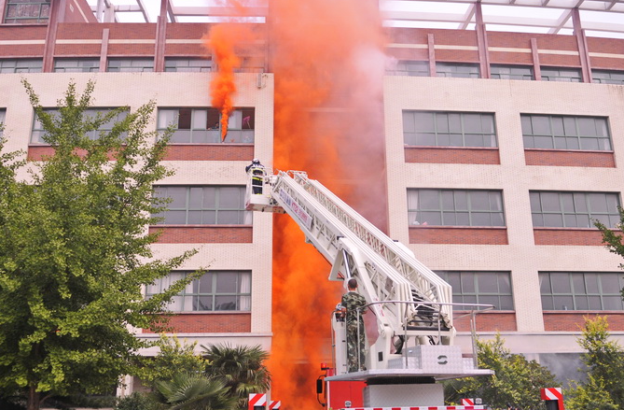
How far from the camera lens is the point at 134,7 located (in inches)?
1273

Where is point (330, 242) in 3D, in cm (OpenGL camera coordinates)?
(39, -77, -1178)

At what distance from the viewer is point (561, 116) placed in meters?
26.4

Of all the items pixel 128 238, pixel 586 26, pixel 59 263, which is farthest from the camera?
pixel 586 26

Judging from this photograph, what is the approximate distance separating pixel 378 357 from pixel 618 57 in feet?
89.1

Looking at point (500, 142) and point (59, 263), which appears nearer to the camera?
point (59, 263)

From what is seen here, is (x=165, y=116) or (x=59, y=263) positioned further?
(x=165, y=116)

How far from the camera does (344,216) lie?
39.7 ft

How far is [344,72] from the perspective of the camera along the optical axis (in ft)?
86.1

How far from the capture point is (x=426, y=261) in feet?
78.2

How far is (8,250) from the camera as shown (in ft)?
35.9

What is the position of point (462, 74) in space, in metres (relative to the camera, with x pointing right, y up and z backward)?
(7.37, 6.40, -27.90)

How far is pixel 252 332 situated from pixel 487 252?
10.4 metres

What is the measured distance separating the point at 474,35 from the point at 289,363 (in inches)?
712

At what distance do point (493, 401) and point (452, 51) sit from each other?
17.7 metres

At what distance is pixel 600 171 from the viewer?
25.7 metres

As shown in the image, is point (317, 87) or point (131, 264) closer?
point (131, 264)

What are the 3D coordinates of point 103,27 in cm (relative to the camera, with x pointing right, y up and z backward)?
(-1003, 852, -2810)

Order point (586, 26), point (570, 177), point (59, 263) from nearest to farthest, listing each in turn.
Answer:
1. point (59, 263)
2. point (570, 177)
3. point (586, 26)

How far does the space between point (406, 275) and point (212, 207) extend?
15947mm

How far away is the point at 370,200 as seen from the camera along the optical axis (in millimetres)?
25816

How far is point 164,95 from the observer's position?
2595 centimetres

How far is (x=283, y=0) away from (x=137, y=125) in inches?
560
